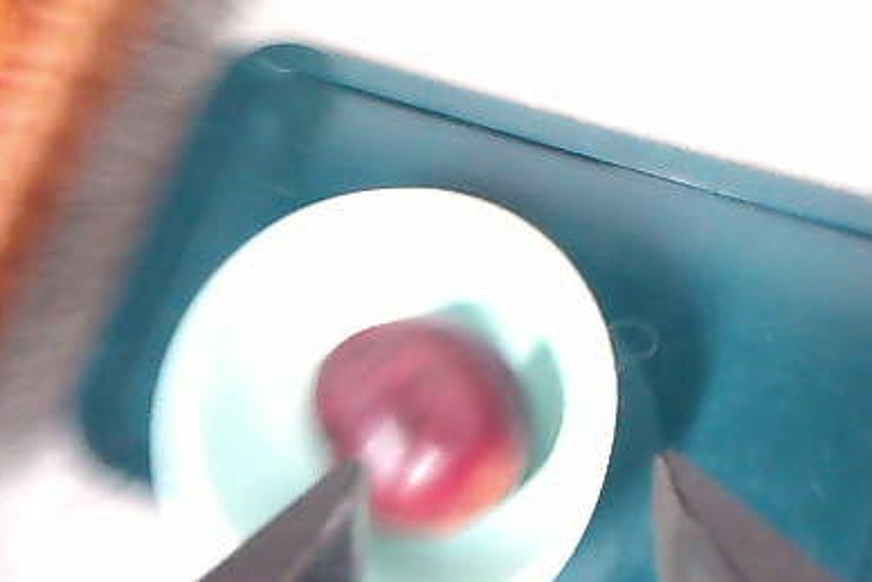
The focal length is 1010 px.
Suppose the planner flips the frame vertically. Which side, right or left, holds the dark tray located at (798,324)? right
Is the dark tray located at (798,324) closer to the image's right edge than to its left edge? yes
